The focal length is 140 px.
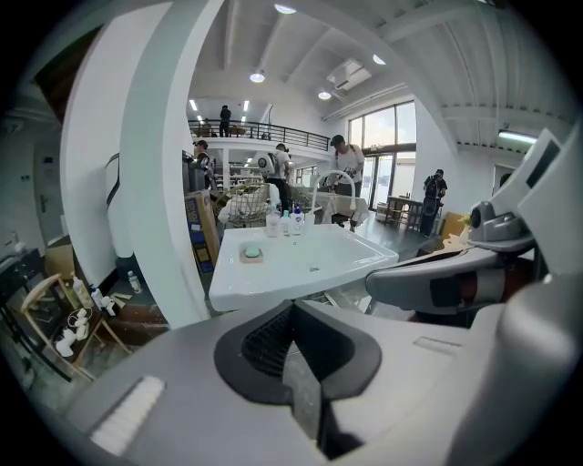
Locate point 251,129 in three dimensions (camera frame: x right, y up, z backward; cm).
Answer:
(-171.8, 457.7, -508.1)

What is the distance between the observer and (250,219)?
43.52 inches

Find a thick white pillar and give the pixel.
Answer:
(156, 156)

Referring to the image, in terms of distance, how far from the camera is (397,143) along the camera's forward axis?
12.563ft

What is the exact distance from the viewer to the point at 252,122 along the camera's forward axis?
4881 mm

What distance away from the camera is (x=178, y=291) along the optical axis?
550 millimetres

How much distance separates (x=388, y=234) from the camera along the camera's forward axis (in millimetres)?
2860

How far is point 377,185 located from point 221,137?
22.033 feet

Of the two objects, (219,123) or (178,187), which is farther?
(219,123)

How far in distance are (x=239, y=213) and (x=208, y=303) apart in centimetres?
70.8

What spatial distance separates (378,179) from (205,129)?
738.7 cm

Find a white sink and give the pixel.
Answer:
(310, 274)

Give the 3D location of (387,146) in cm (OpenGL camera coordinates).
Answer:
(377.8, 340.8, -421.5)

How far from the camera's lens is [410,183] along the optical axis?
3.77 meters

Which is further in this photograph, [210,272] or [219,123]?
[219,123]

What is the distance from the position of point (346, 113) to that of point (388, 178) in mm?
3885

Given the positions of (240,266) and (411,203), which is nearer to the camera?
(240,266)

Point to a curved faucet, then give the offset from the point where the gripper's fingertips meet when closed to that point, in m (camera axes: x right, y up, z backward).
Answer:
(352, 202), offset (0.300, 0.209, -0.533)

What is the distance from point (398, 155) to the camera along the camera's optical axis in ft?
13.03

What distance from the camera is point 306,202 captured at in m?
1.72
